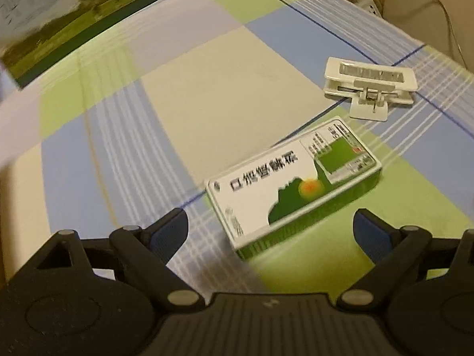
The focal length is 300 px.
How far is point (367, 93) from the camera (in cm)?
23.6
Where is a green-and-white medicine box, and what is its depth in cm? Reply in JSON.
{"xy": [266, 199], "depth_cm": 17.9}
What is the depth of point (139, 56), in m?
0.327
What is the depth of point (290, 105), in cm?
26.1
